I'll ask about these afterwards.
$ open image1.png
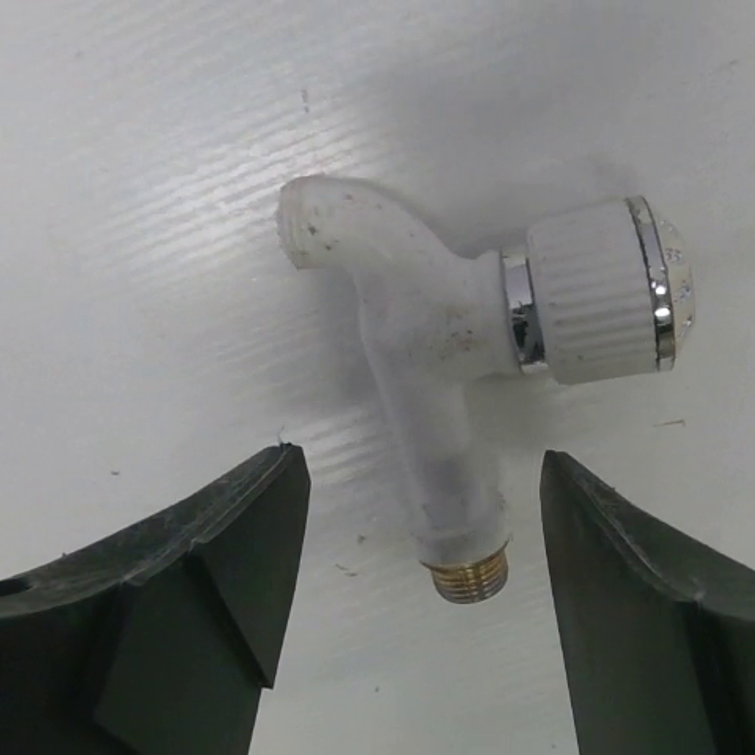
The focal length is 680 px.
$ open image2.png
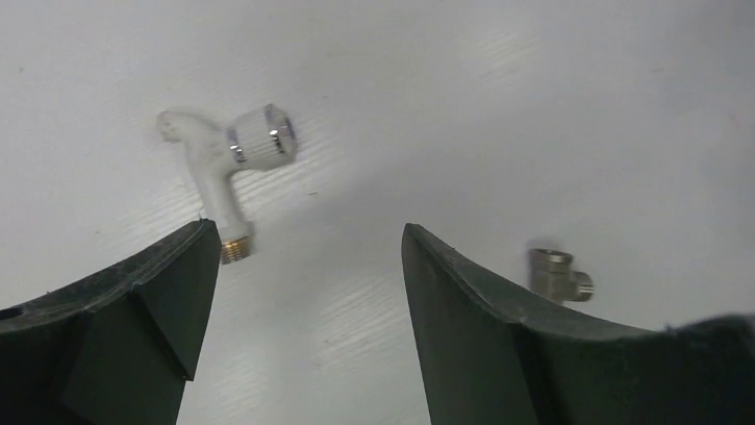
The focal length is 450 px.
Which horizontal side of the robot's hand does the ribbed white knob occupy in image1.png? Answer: right
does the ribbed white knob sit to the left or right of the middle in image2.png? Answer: left
